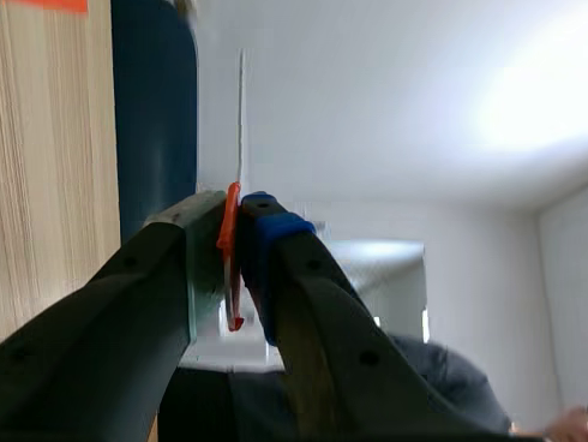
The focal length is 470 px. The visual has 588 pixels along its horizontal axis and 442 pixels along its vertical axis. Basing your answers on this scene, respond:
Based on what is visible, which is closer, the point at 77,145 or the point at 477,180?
the point at 77,145

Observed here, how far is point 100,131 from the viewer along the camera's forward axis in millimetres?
454

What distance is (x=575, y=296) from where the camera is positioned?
2671mm

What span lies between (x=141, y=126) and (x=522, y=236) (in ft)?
9.73

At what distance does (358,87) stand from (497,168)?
1065mm

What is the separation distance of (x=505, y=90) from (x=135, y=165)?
1659mm

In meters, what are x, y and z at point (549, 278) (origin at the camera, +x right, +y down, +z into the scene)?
(1.561, 0.348, 2.920)

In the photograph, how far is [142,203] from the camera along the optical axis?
59.1 centimetres

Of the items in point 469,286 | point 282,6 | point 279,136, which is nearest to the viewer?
point 282,6

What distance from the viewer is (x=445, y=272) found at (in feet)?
9.74

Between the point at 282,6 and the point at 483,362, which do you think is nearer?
the point at 282,6

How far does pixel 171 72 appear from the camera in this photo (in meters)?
0.56

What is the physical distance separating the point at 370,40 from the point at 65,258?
1.40 m

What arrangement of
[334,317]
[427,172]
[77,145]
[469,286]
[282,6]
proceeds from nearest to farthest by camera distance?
1. [334,317]
2. [77,145]
3. [282,6]
4. [427,172]
5. [469,286]

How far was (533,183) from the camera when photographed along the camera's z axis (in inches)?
103.32

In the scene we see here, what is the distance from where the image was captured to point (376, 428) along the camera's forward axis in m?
0.06

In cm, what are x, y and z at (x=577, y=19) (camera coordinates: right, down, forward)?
(86.9, -61.6, 141.8)

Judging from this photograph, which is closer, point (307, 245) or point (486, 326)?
point (307, 245)

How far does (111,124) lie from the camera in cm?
47.9

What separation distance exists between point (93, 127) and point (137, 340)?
40.3 centimetres

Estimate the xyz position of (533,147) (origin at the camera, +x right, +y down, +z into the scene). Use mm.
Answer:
(1135, -352, 2232)

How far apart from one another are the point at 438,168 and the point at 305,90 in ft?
3.27

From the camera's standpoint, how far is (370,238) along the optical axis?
3018 mm
